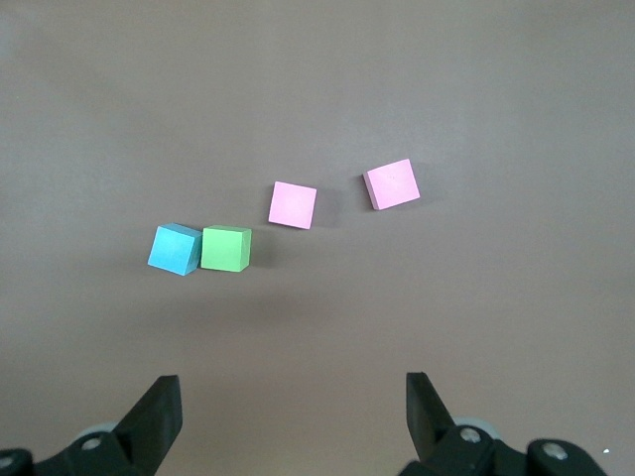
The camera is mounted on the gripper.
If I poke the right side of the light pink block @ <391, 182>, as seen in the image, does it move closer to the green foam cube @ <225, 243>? yes
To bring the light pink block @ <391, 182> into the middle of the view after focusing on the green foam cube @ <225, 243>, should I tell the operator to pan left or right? right
